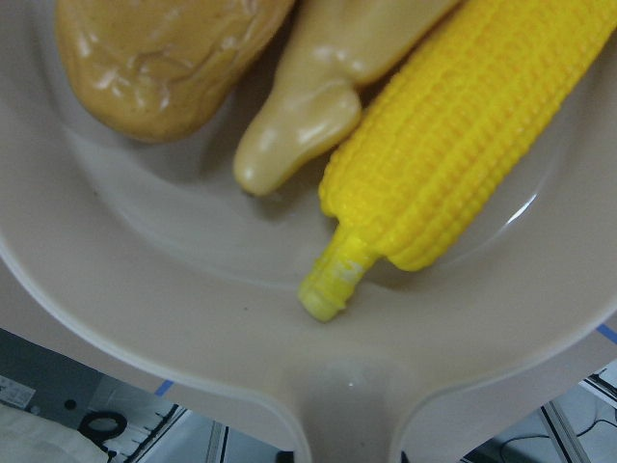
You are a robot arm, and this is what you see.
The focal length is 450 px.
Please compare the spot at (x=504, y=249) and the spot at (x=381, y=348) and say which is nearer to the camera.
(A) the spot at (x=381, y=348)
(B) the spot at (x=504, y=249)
A
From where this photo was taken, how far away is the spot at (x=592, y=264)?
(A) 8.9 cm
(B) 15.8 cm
B
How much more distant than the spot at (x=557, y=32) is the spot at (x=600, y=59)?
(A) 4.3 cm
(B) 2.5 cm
B
